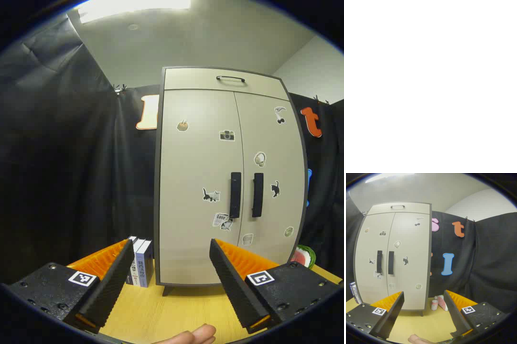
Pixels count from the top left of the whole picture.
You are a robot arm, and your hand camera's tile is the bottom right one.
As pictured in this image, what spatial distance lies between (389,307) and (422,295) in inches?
18.03

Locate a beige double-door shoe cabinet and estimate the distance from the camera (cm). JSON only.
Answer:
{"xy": [408, 244], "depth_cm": 44.1}

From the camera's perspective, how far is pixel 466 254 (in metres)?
0.977

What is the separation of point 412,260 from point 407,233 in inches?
7.74

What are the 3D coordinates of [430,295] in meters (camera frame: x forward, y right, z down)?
(0.990, 0.001, 0.605)

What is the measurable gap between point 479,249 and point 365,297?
1.397m

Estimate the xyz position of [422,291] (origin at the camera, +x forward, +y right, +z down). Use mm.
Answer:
(475, -58, 255)

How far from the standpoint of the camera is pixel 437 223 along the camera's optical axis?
2.952 feet

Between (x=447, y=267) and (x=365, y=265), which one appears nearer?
(x=365, y=265)

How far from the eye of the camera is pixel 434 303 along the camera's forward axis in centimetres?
64.3

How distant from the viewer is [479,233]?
894 millimetres

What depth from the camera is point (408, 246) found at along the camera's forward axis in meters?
0.441

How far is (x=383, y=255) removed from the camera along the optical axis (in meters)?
0.400

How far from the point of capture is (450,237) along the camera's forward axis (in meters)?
0.945

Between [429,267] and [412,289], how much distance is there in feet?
0.680

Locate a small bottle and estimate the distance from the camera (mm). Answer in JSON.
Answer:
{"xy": [434, 303], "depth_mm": 643}

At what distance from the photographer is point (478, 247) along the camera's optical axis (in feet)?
3.008

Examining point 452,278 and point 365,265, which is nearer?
point 365,265
